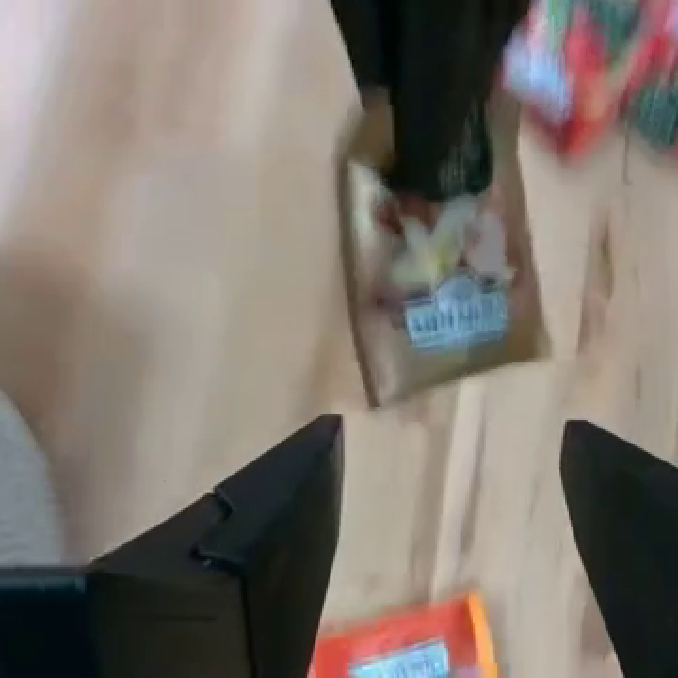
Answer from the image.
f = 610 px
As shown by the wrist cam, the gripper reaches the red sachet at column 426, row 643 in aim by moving down.
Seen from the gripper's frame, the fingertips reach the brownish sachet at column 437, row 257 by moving 0.4 centimeters to the left, 2.3 centimeters up and 5.5 centimeters forward.
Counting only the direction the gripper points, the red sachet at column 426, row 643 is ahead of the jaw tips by 5.9 centimeters.
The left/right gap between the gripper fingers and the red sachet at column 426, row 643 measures 0.5 centimeters to the left.
